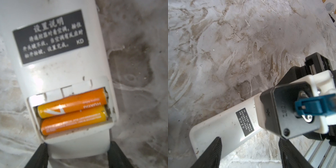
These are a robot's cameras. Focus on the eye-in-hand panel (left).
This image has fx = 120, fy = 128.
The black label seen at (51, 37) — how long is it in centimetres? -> About 3.7 cm
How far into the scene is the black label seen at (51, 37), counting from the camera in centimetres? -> About 6.2 cm
